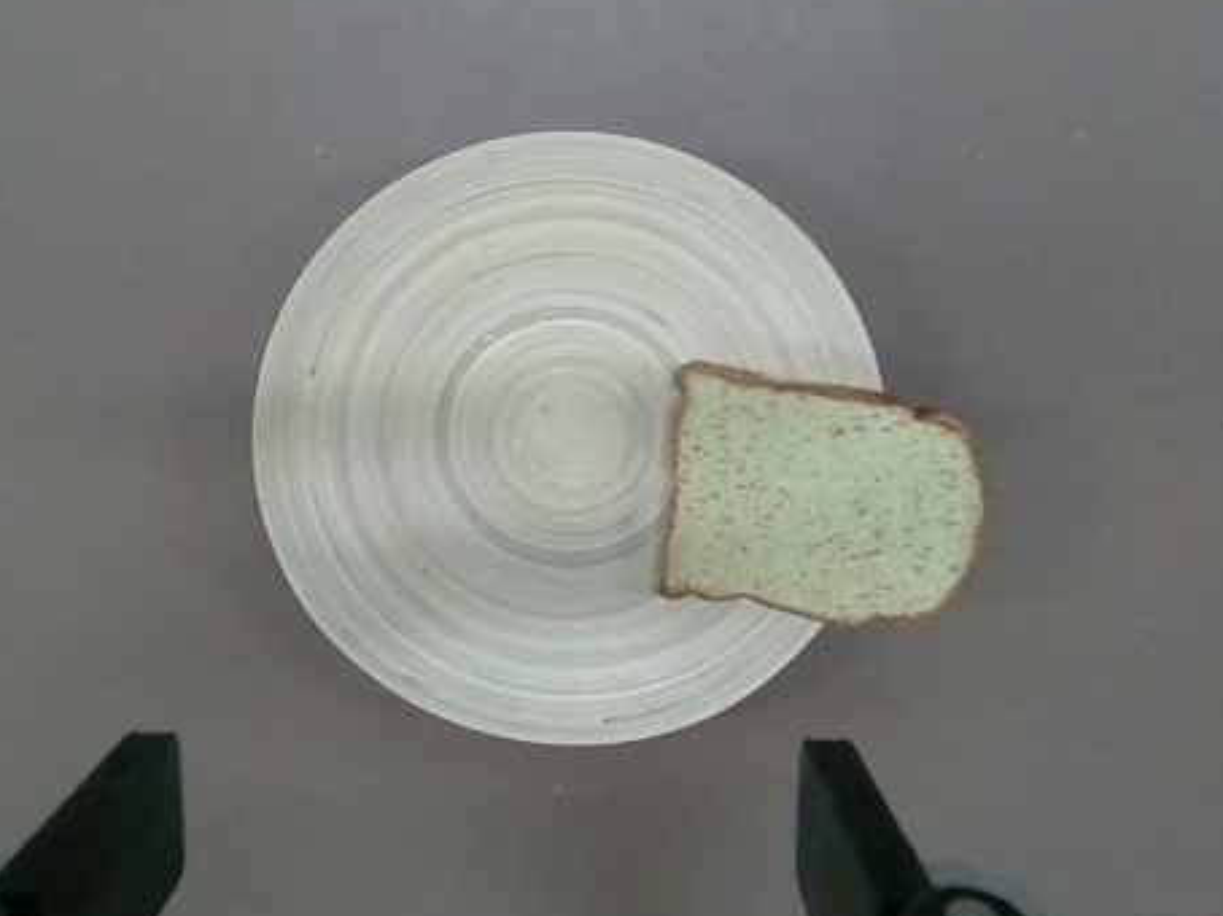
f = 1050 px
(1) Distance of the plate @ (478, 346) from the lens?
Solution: 50.9 cm
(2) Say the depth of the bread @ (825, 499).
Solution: 48.0 cm
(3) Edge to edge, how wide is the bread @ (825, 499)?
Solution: 13.6 cm
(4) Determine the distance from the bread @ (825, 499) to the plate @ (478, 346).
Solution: 17.9 cm
